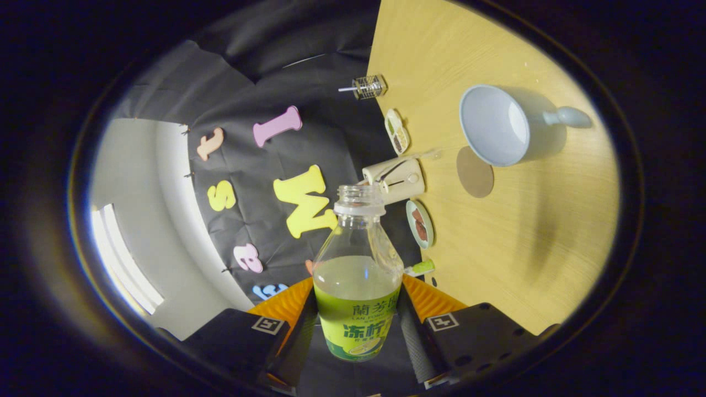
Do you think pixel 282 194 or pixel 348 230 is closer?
pixel 348 230

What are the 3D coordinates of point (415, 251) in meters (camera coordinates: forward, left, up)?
(0.846, -0.291, -0.287)

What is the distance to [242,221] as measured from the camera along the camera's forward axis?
2.806 feet

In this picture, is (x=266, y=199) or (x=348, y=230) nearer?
(x=348, y=230)

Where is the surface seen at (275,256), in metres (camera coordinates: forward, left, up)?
(0.908, 0.478, -0.359)

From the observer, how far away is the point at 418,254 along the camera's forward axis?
2.786 feet

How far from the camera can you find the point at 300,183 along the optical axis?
0.826m

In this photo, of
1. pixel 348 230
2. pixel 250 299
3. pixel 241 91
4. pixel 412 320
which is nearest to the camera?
pixel 412 320

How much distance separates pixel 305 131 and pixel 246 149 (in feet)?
1.152

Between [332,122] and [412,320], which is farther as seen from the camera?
[332,122]

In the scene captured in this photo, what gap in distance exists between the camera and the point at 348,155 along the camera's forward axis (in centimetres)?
77.8

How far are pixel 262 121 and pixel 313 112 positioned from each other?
0.971ft

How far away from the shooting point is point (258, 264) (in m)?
0.919

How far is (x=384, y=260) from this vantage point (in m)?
0.102

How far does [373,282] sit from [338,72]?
100.7 centimetres

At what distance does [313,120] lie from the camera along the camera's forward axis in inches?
29.48

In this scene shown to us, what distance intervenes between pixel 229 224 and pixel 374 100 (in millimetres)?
1135

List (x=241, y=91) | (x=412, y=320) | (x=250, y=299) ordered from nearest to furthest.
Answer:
1. (x=412, y=320)
2. (x=241, y=91)
3. (x=250, y=299)

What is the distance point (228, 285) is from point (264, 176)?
45.06 inches

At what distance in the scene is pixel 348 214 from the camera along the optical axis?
10.3 cm

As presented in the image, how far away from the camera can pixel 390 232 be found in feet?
2.732

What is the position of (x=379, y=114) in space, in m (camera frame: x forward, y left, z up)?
(0.720, -0.097, 0.458)

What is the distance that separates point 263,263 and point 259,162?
2.234 feet
